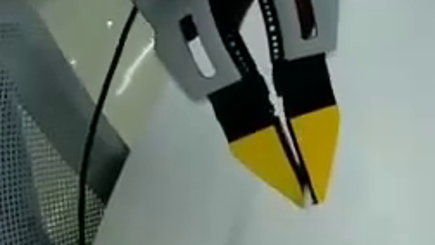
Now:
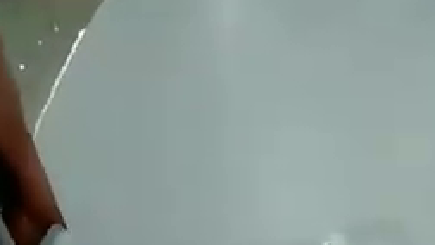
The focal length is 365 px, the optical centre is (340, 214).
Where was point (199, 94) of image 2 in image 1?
[350, 73]
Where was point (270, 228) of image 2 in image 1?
[402, 221]
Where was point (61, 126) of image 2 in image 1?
hidden
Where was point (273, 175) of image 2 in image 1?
[412, 172]
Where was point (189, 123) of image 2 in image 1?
[338, 98]
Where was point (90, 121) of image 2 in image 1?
hidden
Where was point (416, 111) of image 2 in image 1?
out of view
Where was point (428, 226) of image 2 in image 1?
out of view
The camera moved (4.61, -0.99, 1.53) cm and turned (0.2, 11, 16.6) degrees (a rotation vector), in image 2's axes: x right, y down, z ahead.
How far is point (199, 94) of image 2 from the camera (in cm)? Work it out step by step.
Same point in image 1: (350, 73)
Lens distortion: too large to triangulate
Depth by eye ≈ 35.2 cm
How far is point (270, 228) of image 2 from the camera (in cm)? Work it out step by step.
Same point in image 1: (402, 221)
Lens distortion: small
With the camera's turn undone = (402, 221) rotated by (-0.2, -11, -16.6) degrees = (332, 214)
Shift in x = 332 − 270 = 62 px
Pixels from centre = 332 − 340 = -8 px
Depth = (focal length × move right − pixels from centre × move ahead) ÷ shift = (365 × 4.61 − (-8) × 1.53) ÷ 62 = (1682.65 − (-12.24)) ÷ 62 = 1694.89 ÷ 62 = 27.3 cm
